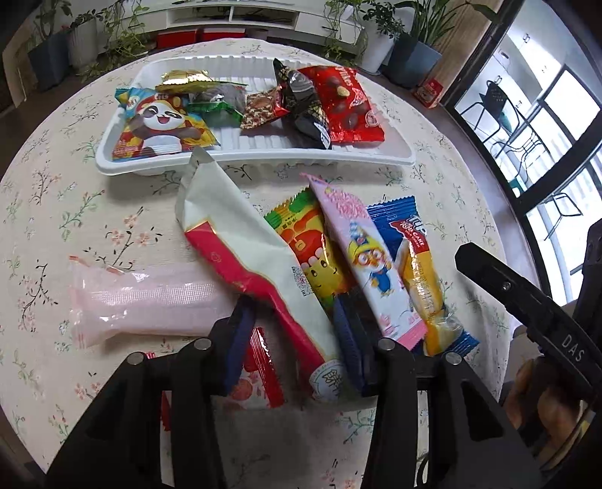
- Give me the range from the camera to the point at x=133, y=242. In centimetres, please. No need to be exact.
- Around 12 centimetres.
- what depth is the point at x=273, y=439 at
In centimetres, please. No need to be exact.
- Approximately 9 centimetres.
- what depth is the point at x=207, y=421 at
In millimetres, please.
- It's about 43 millimetres away.
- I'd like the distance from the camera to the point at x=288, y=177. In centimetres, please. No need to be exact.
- Somewhere near 17 centimetres.
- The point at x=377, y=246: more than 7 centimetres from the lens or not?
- Yes
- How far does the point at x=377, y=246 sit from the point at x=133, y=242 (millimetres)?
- I'd say 149 millimetres.
